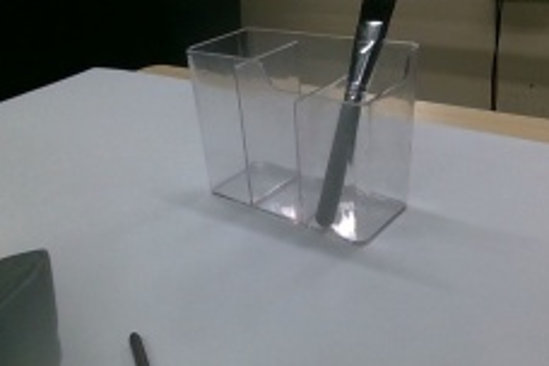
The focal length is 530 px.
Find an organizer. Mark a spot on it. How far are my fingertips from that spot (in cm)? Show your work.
Where the fingertips would meet: at (302, 263), depth ≈ 11.2 cm
Organizer: at (292, 111), depth ≈ 28.4 cm
Forward = object depth - fingertip depth = 28.4 - 11.2 = 17.2 cm
Right of the fingertips ≈ 0.8 cm
Down from the fingertips ≈ -7.2 cm
Straight-line distance = √(forward² + right² + down²) = √(17.2² + 0.8² + (-7.2)²) = 18.7 cm
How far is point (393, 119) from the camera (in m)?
0.281
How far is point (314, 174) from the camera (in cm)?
29.6
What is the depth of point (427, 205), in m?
0.331
